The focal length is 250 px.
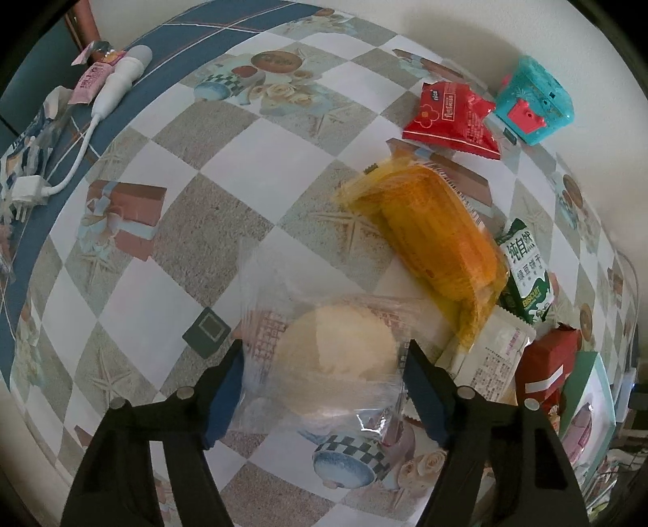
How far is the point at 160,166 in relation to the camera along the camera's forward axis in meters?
0.14

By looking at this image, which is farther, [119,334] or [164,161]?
[164,161]

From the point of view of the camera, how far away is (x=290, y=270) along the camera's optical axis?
13.3 centimetres

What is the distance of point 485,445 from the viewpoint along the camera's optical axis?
0.05 m

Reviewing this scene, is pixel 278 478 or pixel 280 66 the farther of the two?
pixel 280 66

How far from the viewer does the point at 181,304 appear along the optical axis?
0.12 m

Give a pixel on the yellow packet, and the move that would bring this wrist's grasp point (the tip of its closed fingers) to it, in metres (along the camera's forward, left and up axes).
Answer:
(438, 239), offset (-0.025, -0.053, 0.053)

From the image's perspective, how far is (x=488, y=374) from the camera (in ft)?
0.37

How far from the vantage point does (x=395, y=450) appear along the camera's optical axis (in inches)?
4.79

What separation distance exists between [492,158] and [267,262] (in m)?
0.17

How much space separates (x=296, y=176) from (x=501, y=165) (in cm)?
18.9

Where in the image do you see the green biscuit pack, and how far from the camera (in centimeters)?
[527, 272], 12.5 centimeters

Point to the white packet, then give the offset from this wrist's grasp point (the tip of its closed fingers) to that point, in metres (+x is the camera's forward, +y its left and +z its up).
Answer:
[494, 357], offset (-0.015, -0.101, -0.011)

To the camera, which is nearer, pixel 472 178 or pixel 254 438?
pixel 254 438

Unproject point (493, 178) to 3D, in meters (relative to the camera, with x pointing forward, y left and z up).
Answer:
(0.164, -0.146, 0.086)

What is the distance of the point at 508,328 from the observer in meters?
0.12

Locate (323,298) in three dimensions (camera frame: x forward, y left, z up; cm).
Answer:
(13.2, 0.0, -1.1)

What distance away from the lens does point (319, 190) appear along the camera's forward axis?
0.14 m

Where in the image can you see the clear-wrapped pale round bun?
(336, 357)

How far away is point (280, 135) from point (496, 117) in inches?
9.70
